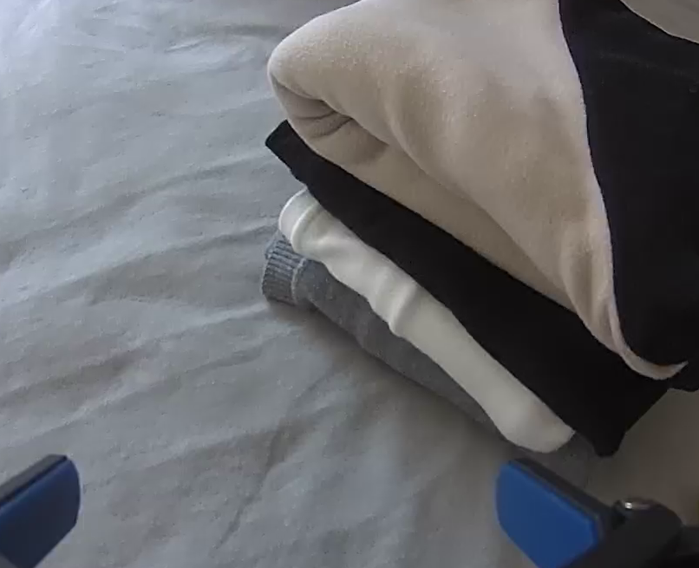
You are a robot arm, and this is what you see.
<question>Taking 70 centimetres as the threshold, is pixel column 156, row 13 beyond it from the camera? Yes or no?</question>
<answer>No</answer>
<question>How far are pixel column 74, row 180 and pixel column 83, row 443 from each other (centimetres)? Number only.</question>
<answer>20</answer>
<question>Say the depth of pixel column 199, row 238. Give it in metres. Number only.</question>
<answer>0.36</answer>
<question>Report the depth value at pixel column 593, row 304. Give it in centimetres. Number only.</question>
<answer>17</answer>
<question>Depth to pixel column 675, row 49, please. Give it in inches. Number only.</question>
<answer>9</answer>
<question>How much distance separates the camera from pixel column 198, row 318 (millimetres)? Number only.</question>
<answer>330</answer>
